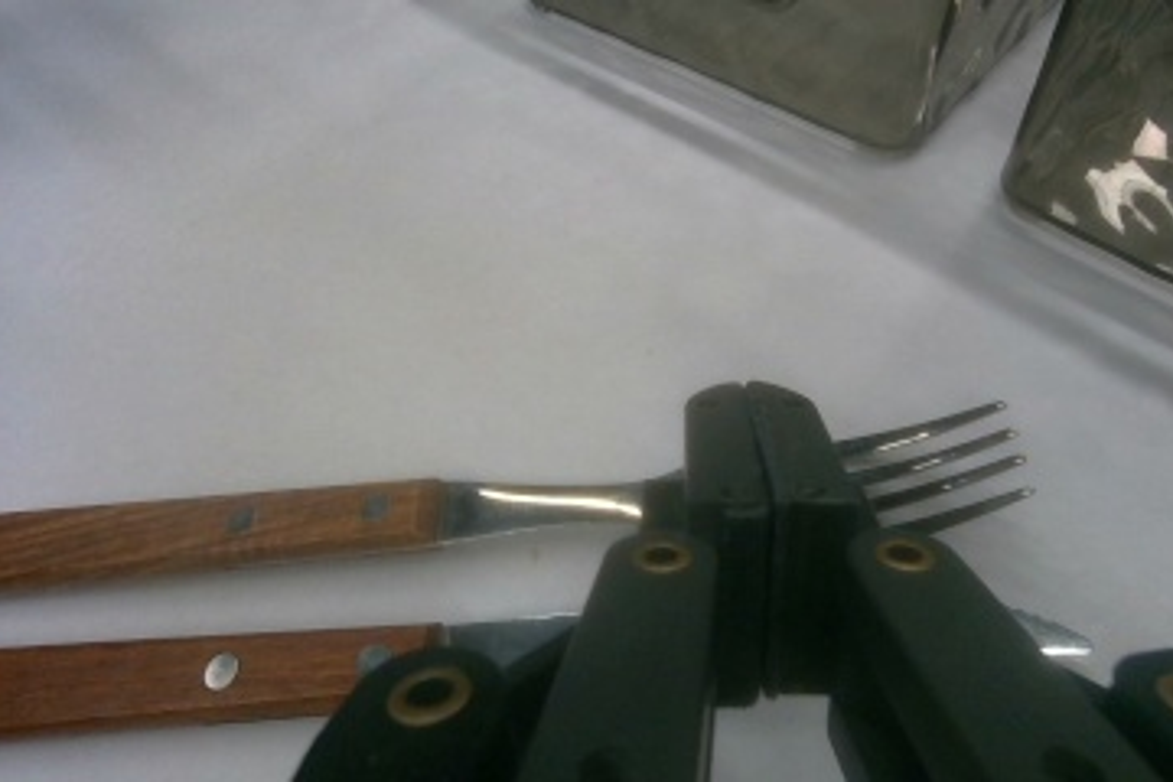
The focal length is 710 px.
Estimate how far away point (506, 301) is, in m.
0.17
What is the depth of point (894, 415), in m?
0.15
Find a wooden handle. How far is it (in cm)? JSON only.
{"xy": [79, 545], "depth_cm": 13.5}
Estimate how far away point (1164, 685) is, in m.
0.05
